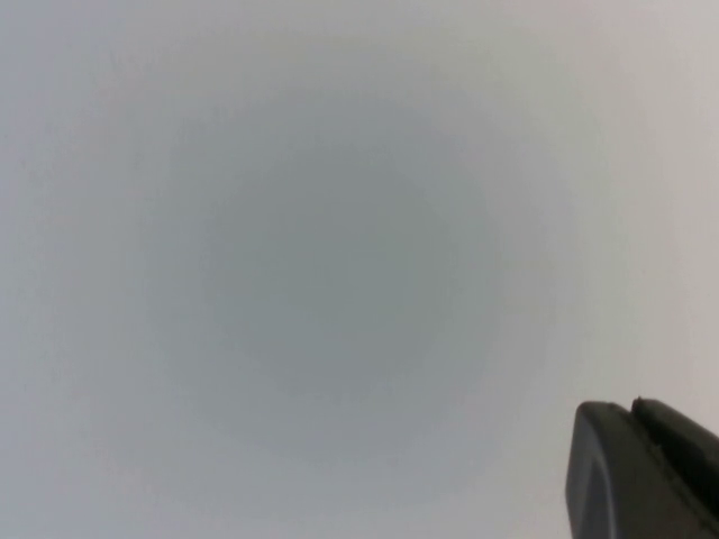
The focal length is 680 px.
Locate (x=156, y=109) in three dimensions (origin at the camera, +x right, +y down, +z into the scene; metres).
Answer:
(-0.113, -0.092, 0.380)

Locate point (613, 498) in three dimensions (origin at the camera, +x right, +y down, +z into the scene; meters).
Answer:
(0.030, 0.026, 0.081)

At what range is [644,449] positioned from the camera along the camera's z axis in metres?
0.092

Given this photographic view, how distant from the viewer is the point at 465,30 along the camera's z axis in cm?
39.6

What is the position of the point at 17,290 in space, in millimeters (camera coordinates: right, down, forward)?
(-192, 8, 385)

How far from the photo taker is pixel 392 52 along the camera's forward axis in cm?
39.0

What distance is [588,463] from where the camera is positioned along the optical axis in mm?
104

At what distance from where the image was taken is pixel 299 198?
1.287 ft

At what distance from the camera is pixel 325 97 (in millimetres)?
388

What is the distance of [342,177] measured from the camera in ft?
1.289

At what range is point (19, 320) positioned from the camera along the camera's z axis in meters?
0.386

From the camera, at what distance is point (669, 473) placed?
86 millimetres
